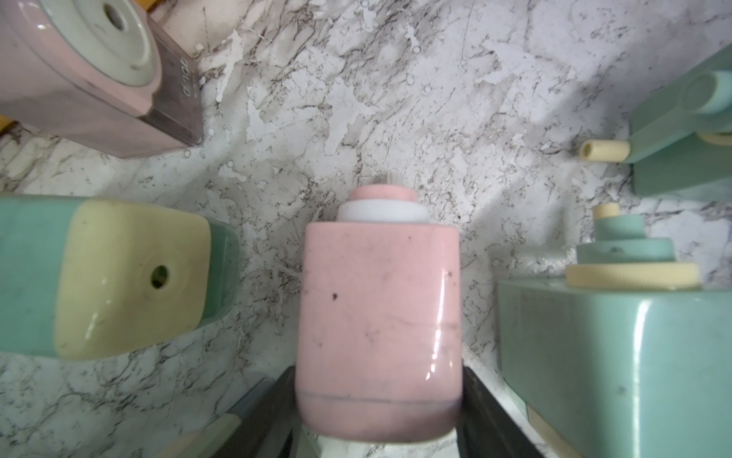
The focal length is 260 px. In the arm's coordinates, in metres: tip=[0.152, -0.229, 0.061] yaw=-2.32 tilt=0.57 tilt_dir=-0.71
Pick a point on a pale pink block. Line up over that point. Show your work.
Pale pink block: pixel (379, 361)
Spot straight below the gripper: (374, 377)
Offset right in the image ≈ 0.003 m
Offset up in the image ≈ 0.013 m
Image right, in the arm's axes = (cos(yaw), sin(yaw)) = (cos(-2.32), sin(-2.32)) = (-0.681, -0.732)
Image up, in the arm's axes = (-sin(yaw), cos(yaw)) = (0.732, -0.681)
Move = offset right × image right + offset up × image up = 0.003 × (-0.681, -0.732) + 0.013 × (0.732, -0.681) = (0.007, -0.011) m
Target = tip + move = (0.152, -0.229) + (0.007, -0.011) = (0.159, -0.240) m
Distance to move = √(0.007² + (-0.011)²) = 0.013 m
Lined up before the move (within 0.02 m)? 0.013 < 0.02, so yes
